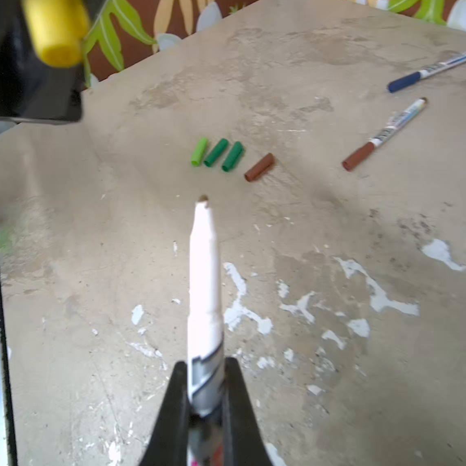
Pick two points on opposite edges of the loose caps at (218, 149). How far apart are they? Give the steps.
True span ≈ 4.5 cm
Edges: (205, 165), (227, 140)
Span in the image = √((227 - 205)² + (165 - 140)²) = 33 px
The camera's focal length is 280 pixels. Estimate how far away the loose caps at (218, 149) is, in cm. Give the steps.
Distance = focal length · true span / span in the image = 280 · 4.5 / 33 = 38.2 cm
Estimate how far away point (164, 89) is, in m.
0.479
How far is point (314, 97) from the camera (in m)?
0.386
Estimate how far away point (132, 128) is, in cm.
43.3
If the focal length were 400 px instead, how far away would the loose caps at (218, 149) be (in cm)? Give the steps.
Distance = focal length · true span / span in the image = 400 · 4.5 / 33 = 54.5 cm
